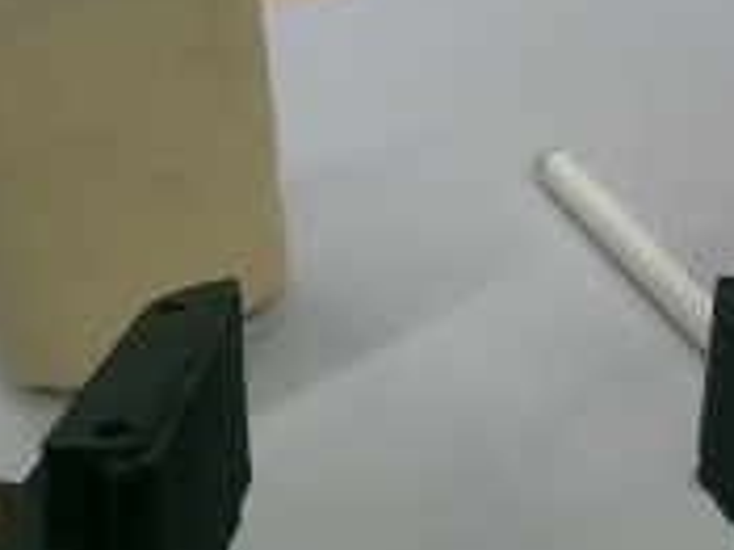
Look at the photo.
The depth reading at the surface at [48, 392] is 23.9 centimetres.
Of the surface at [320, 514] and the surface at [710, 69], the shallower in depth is the surface at [320, 514].
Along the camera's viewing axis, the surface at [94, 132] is 19.1 centimetres out.
